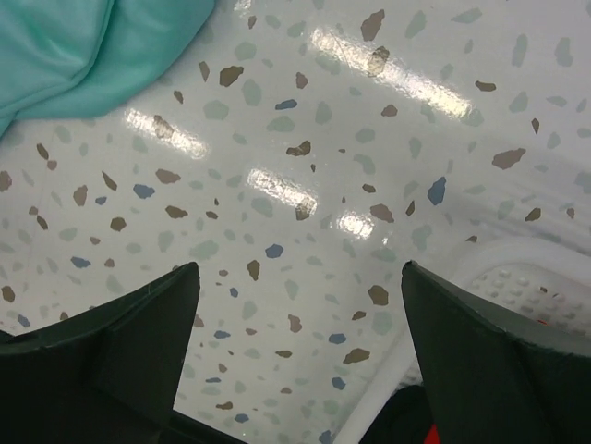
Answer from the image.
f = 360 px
The along-axis distance from the fingertips to the teal fabric near 149,34 works out to 162 mm.
Taken left-right from the claw, the teal fabric near 149,34 is located 98 mm left.
